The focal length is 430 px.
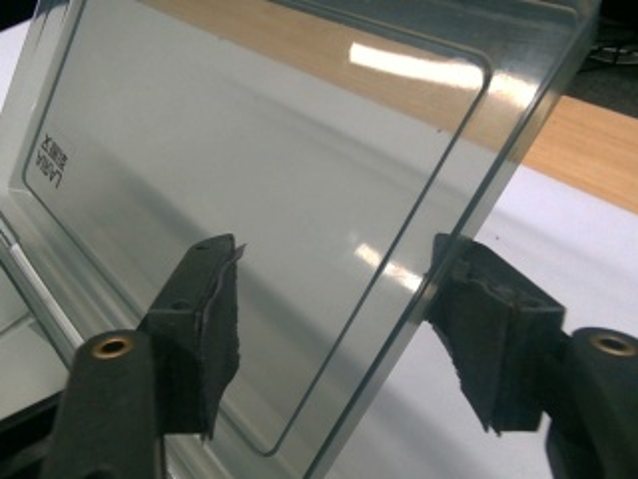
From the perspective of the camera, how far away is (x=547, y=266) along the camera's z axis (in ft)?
0.594

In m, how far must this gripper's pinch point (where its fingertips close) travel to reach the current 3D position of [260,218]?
0.101

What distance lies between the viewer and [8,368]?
0.559 feet

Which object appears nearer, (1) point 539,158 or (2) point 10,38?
(1) point 539,158

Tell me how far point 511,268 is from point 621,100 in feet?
5.104

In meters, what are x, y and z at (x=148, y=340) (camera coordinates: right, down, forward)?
(-0.027, 0.016, 0.068)

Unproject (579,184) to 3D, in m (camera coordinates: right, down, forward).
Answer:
(0.137, -0.029, 0.234)

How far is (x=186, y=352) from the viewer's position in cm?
7.1

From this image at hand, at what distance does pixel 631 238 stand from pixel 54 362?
0.244 meters

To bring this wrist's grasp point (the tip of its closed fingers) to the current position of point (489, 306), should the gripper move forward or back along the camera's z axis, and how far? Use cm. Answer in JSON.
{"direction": "back", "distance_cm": 3.8}

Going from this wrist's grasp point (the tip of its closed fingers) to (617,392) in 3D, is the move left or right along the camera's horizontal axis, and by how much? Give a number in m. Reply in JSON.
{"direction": "right", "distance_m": 0.034}

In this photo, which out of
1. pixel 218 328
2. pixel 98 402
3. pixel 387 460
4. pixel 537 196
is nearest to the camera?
pixel 98 402

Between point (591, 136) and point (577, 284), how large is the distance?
125mm

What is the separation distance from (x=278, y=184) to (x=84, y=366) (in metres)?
0.166

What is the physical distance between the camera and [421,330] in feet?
0.552

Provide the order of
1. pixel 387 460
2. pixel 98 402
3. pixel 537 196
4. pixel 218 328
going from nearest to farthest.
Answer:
pixel 98 402
pixel 218 328
pixel 387 460
pixel 537 196

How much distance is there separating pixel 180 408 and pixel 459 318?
5.4 centimetres

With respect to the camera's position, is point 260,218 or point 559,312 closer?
point 559,312

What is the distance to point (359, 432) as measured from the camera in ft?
0.482

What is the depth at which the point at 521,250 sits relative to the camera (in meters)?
0.187

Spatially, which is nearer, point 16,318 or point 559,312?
point 559,312

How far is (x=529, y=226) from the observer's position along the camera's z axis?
0.639 ft

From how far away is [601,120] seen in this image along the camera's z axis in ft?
0.867

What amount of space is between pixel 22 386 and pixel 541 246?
220 millimetres

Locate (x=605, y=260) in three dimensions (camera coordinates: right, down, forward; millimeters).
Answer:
(116, 8, 181)

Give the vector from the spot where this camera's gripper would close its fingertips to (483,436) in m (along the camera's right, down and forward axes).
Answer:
(0.050, 0.057, 0.030)

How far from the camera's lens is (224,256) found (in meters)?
0.092
